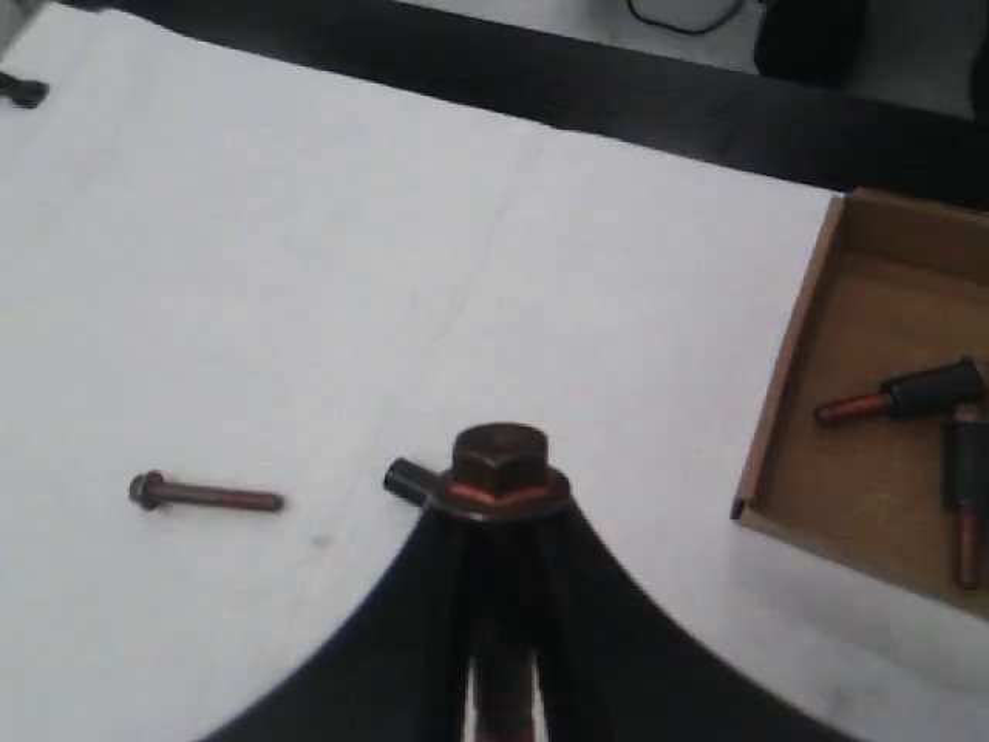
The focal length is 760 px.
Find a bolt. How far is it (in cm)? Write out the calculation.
Pixel: (502, 456)
Opposite edges: (453, 462), (547, 462)
Apparent size = 547 - 453 = 94 px
Physical size: about 1.4 cm
Depth = focal length * physical size / apparent size = 760 * 1.4 / 94 = 11.3 cm
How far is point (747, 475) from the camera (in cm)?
29.7
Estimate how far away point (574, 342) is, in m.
0.379
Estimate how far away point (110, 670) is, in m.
0.355
